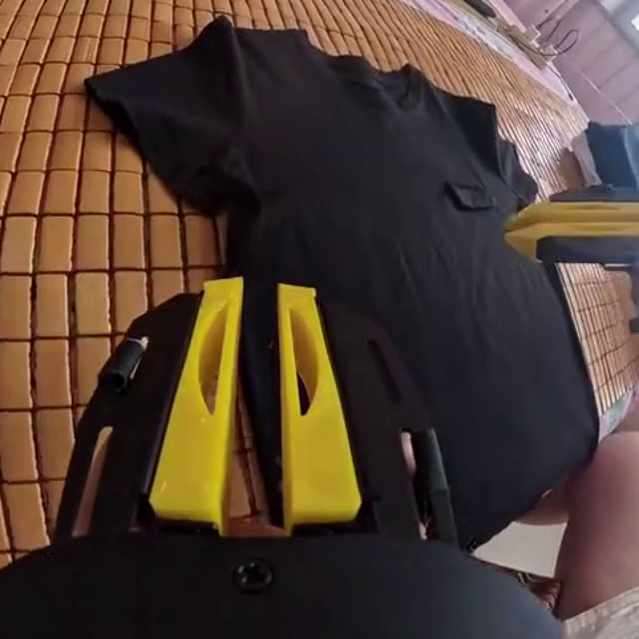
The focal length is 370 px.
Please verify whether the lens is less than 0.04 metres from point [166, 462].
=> no
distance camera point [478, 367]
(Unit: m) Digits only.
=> 0.345
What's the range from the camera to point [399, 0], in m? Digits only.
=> 0.587
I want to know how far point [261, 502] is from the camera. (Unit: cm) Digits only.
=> 21.5
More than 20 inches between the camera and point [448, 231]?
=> no
